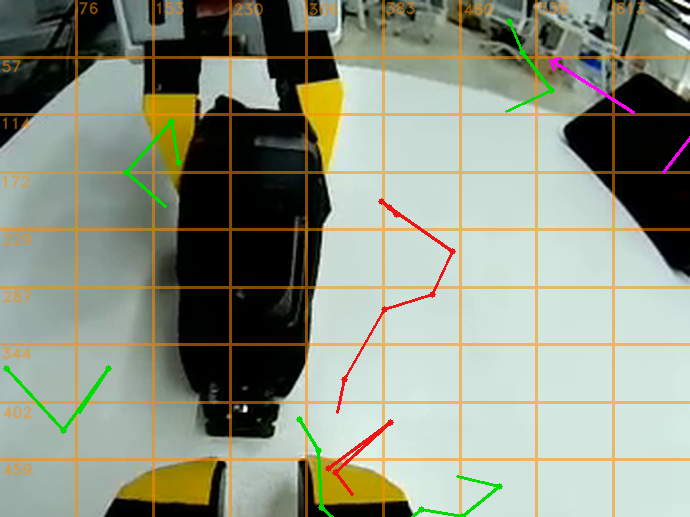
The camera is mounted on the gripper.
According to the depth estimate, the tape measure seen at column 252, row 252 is 12.8cm from the camera.
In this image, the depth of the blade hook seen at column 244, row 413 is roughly 13.9cm.
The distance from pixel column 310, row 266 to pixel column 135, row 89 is 32.5cm.
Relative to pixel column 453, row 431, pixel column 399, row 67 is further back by 254.2cm.
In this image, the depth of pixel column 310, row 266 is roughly 13.7cm.
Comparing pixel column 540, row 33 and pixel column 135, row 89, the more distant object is pixel column 540, row 33.
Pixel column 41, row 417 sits 12.3cm from the camera.
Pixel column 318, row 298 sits 20.0cm from the camera.
